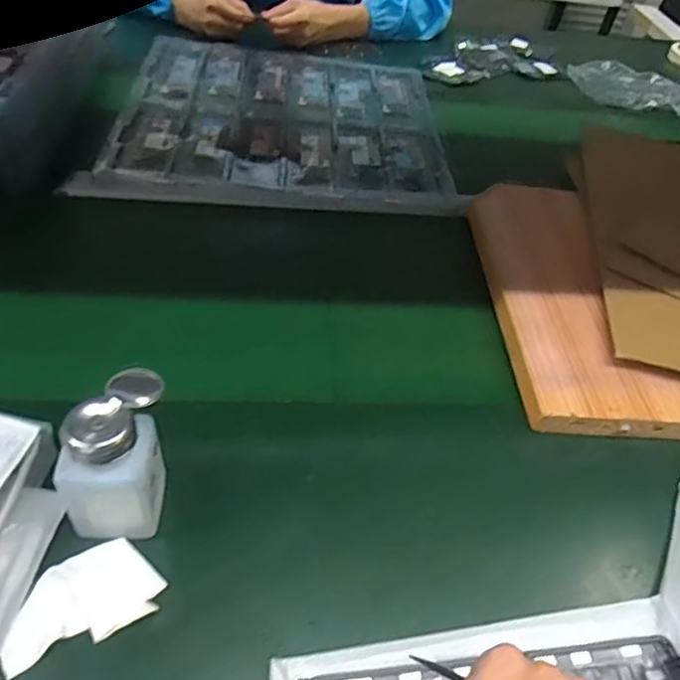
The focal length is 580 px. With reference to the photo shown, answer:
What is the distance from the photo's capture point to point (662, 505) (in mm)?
473

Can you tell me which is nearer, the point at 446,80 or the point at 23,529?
the point at 23,529

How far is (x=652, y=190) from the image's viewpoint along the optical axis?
2.676 feet

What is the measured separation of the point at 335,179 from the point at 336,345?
0.912ft

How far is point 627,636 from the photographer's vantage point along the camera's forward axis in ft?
1.294

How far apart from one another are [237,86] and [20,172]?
0.359m

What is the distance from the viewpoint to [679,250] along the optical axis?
77.6 cm

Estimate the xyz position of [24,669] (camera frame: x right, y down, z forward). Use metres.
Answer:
(-0.185, 0.193, 0.341)

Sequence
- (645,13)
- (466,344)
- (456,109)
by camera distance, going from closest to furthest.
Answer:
(466,344) < (456,109) < (645,13)

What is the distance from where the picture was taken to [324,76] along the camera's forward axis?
0.947 m

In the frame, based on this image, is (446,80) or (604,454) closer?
(604,454)

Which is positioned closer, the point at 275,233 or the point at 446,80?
the point at 275,233

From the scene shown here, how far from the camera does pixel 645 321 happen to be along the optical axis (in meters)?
0.564

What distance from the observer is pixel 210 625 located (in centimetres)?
37.6

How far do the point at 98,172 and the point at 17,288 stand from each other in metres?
0.184

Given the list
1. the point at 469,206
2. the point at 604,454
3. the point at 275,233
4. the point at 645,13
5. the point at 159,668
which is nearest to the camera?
the point at 159,668

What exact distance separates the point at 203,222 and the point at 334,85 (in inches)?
13.21

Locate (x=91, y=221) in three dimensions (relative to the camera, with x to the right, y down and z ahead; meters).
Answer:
(-0.320, -0.153, 0.748)

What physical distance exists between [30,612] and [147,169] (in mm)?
503

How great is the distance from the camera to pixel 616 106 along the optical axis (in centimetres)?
103.7

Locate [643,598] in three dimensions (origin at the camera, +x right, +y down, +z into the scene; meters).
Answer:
(0.218, 0.185, 0.416)

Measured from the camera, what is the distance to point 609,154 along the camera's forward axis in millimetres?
837

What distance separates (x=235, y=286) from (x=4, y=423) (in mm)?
453
